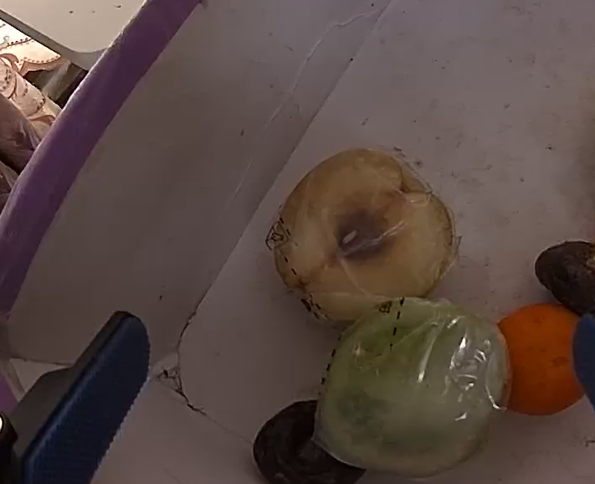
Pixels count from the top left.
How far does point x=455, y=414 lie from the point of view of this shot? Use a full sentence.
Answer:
The depth of point x=455, y=414 is 14.2 centimeters.
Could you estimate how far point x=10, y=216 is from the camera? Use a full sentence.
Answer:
Seen from the camera, point x=10, y=216 lies at a depth of 10.5 centimeters.
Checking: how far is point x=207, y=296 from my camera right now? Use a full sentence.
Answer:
The depth of point x=207, y=296 is 21.5 centimeters.
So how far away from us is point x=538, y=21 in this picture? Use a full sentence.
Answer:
From where the picture was taken, point x=538, y=21 is about 23.0 centimeters away.
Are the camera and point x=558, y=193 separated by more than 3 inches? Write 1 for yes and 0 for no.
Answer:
1
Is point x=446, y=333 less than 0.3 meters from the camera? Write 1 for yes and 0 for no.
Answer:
1
